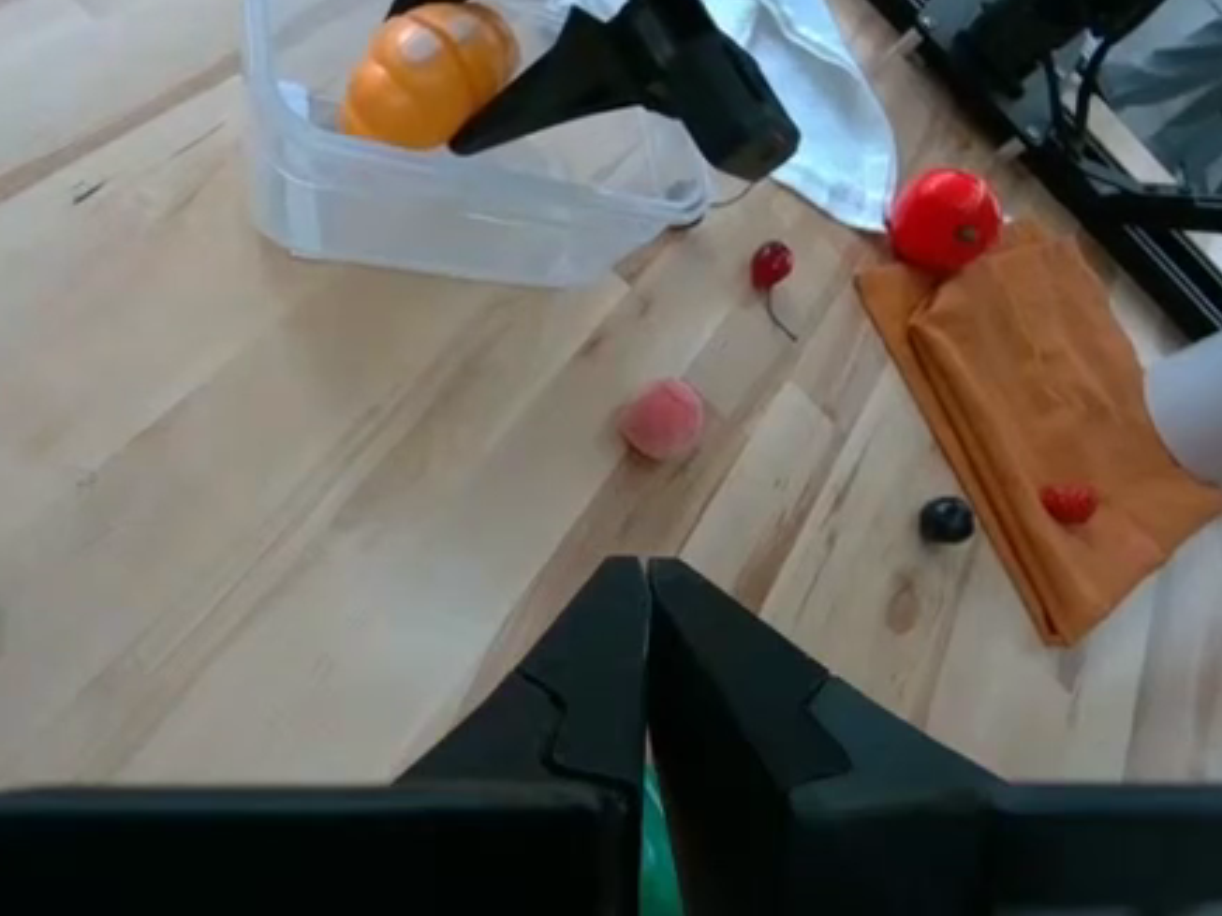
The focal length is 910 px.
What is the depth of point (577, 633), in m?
0.082
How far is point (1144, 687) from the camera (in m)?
0.500
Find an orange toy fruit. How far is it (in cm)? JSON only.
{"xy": [442, 57], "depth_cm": 30.5}
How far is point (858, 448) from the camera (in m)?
0.460
